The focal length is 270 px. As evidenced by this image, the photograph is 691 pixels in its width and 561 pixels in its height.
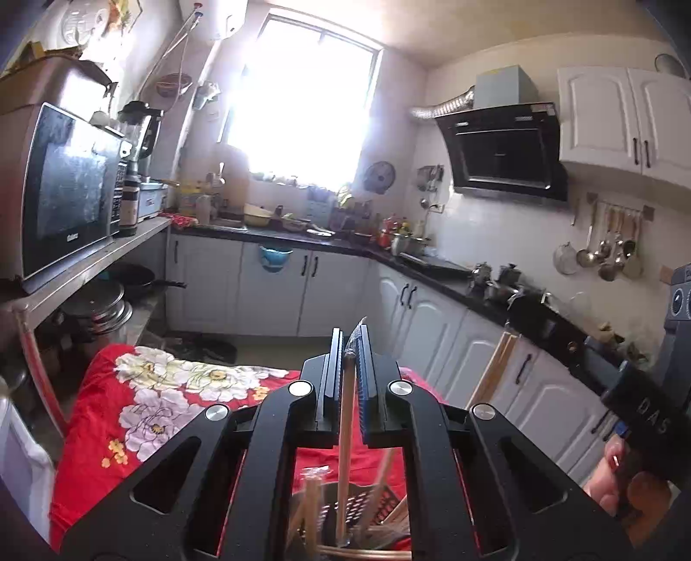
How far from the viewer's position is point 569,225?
40.39 inches

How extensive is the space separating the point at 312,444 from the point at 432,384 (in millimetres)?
1279

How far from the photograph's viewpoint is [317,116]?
1.900 meters

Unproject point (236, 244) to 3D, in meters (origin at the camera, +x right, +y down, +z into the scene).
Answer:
(-0.588, -0.173, 1.356)

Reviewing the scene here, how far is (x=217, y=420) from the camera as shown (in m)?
0.061

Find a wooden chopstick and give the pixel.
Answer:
(343, 436)

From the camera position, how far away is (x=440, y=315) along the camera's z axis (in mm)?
1193

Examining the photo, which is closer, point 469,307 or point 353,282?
point 469,307

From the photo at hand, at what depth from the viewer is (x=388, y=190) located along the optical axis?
2.234m

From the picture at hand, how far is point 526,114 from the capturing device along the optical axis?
3.026 ft

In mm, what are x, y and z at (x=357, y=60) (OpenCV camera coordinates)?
(124, -2012, 1881)

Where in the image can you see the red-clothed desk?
(108, 414)

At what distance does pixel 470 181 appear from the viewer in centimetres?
156.9

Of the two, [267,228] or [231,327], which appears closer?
[231,327]

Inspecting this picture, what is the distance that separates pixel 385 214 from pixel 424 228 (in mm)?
394

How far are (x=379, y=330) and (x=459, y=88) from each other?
209.0 cm

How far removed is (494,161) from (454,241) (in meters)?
0.652

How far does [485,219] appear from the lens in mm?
1562

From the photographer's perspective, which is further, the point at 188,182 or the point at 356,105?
the point at 356,105
